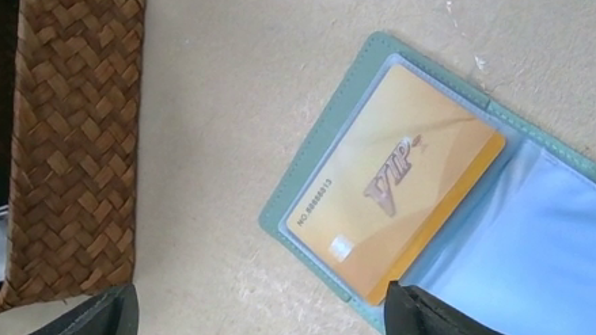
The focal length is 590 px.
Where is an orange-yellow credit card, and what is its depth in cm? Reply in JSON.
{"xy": [417, 149], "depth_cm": 23.4}
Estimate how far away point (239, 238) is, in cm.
29.3
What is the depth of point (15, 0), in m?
0.385
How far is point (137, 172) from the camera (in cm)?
33.3
